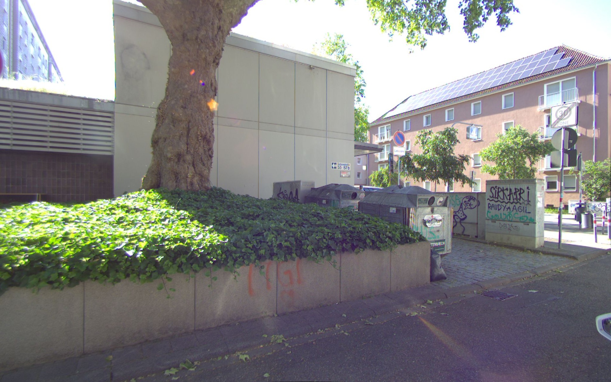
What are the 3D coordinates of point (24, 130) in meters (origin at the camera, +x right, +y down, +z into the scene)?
(-8.19, -1.75, 9.07)

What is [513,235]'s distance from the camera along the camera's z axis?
30.1 feet

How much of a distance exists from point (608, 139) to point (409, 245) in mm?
32356

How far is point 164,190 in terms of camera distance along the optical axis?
6.26 meters

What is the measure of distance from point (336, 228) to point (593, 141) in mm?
32637

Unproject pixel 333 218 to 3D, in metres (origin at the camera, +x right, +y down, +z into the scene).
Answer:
(0.41, 0.39, 5.09)

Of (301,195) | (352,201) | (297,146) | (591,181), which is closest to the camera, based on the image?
(352,201)

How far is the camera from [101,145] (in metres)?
10.0

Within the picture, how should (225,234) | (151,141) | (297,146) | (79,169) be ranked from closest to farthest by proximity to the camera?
(225,234) → (151,141) → (79,169) → (297,146)

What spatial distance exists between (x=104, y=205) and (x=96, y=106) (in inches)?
260

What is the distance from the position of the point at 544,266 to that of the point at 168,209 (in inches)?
303

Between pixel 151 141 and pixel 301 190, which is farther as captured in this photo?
pixel 301 190

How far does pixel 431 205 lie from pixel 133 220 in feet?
17.5

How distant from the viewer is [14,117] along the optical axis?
29.4 feet

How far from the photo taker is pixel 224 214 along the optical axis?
4912 millimetres

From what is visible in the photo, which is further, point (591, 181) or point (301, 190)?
point (591, 181)

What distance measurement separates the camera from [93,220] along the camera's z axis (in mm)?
3666

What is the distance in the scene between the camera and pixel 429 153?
17113mm

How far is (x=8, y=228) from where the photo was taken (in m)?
3.24

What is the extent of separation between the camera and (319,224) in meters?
4.98

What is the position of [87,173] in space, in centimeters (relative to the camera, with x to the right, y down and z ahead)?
(-740, -63, 1055)

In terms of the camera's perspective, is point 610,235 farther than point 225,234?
Yes

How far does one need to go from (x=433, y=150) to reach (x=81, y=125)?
16.1m
